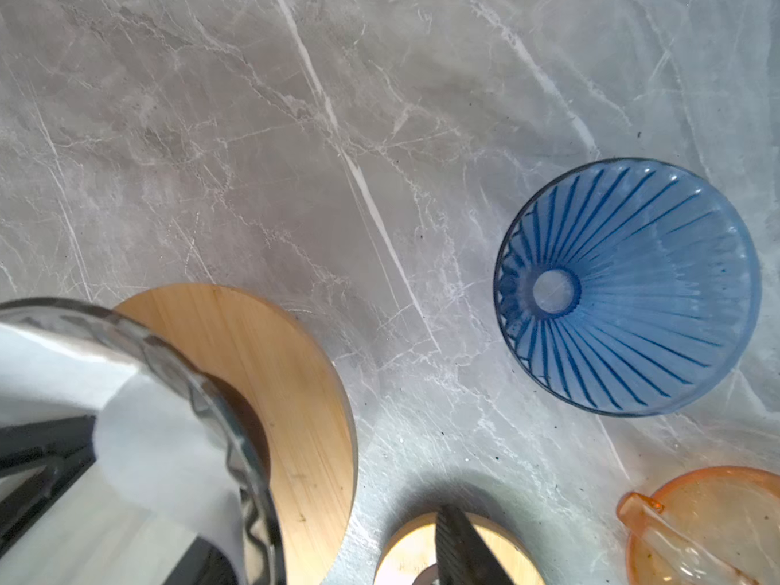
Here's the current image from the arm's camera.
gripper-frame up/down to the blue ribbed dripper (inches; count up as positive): 0.3
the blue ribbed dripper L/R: right
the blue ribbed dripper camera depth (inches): 7.5
